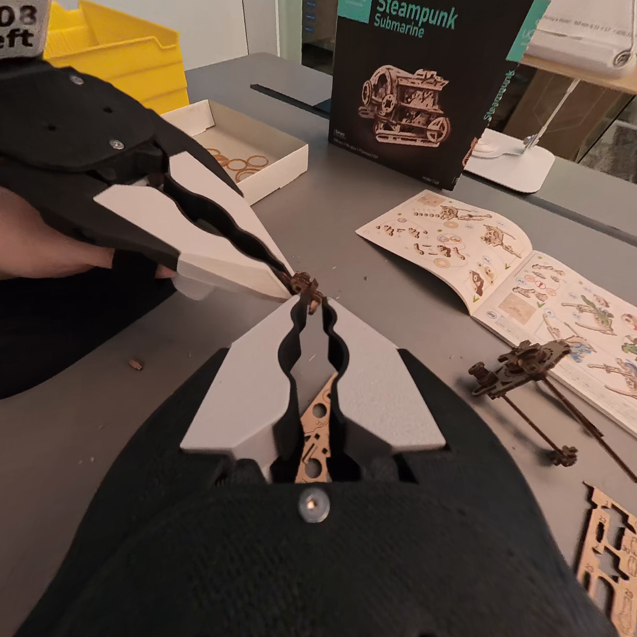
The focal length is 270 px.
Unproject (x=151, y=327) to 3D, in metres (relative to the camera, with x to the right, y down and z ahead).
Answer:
(-0.136, 0.007, 0.217)

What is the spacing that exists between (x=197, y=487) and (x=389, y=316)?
208 millimetres

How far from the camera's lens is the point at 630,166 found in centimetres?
208.3

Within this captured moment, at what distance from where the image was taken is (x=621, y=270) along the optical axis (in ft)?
0.98

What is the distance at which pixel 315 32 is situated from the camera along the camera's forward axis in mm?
2844

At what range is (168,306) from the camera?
0.753 ft

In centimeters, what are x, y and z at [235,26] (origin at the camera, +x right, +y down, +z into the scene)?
(-79.1, -279.2, 255.5)

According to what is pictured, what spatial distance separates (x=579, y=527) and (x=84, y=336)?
352mm

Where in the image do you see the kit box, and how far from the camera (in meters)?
(424, 93), 0.300 meters

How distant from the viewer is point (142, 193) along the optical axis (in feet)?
0.42

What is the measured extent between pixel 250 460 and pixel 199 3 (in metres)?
3.60

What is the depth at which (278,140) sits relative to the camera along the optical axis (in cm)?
35.9

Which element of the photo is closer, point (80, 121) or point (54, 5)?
point (80, 121)

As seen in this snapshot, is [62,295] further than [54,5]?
No

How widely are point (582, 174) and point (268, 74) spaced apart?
1.968 feet

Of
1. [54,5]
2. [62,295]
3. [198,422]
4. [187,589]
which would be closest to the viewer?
[187,589]

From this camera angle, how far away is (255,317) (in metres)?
0.23

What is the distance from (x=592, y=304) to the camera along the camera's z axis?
10.43 inches
